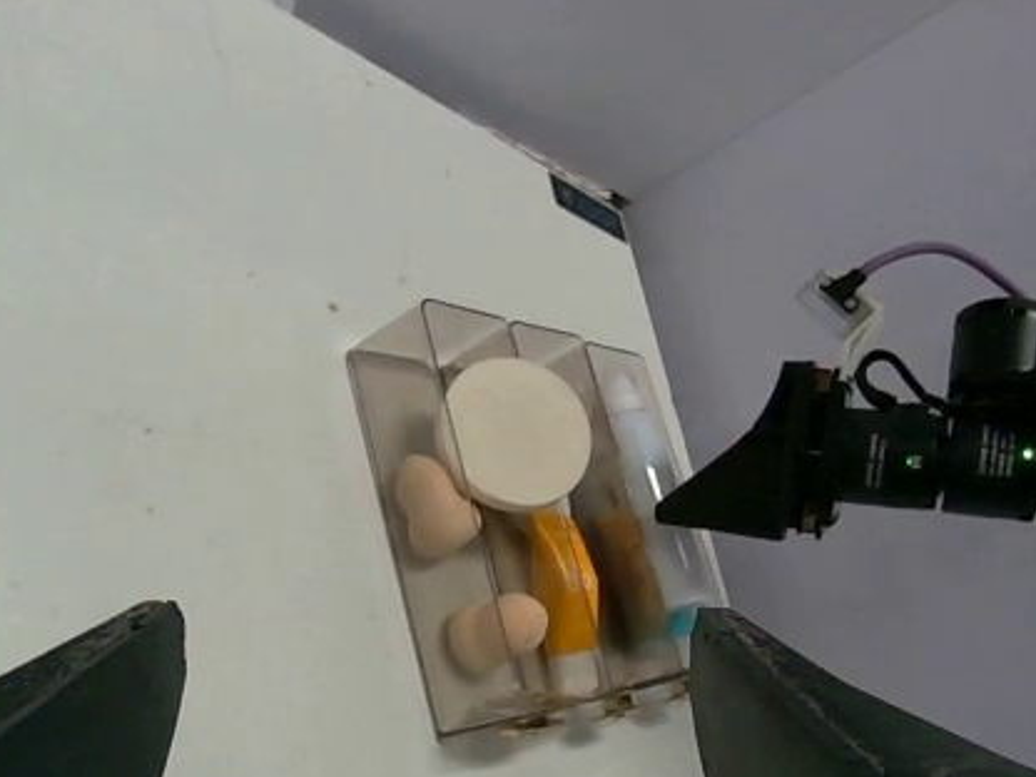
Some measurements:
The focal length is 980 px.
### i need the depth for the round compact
0.540 meters.

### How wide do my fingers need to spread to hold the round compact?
0.087 meters.

